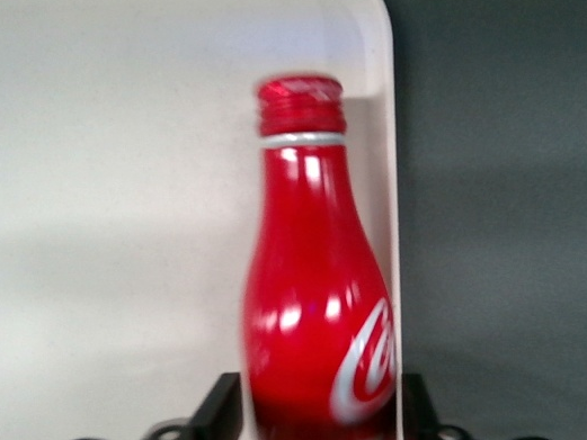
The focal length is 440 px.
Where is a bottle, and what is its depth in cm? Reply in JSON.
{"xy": [319, 344], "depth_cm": 11.6}
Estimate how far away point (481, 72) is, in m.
0.167
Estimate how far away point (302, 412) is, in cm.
12.0
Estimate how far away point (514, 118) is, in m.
0.170
